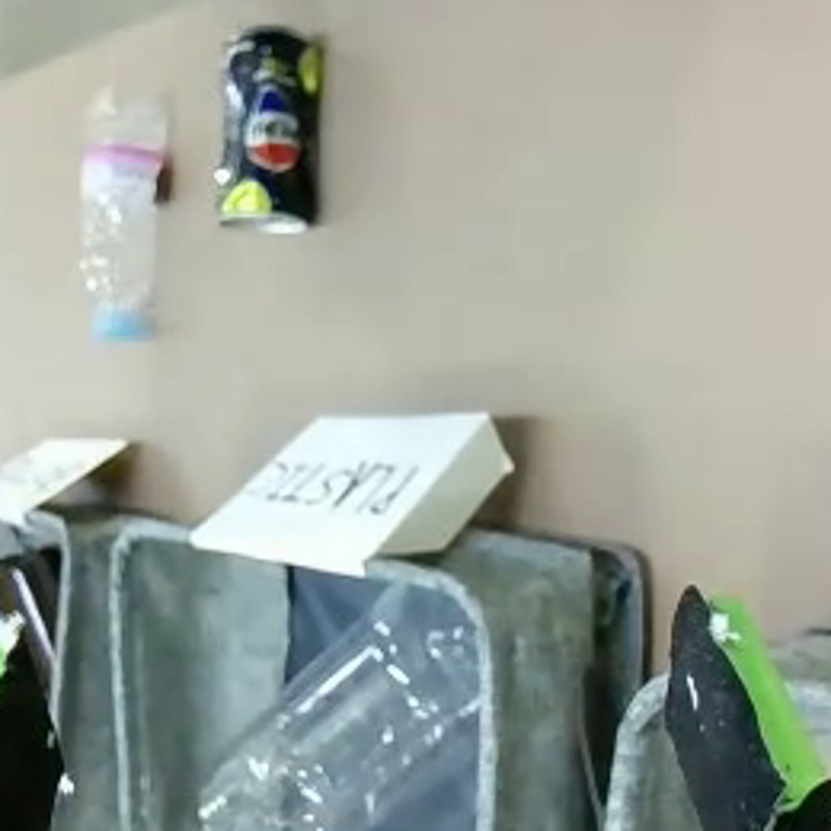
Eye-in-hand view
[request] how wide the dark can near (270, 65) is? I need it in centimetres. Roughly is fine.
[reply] 5 cm
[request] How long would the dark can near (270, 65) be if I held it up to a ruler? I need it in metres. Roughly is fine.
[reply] 0.12 m
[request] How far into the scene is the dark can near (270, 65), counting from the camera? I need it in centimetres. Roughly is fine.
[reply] 64 cm
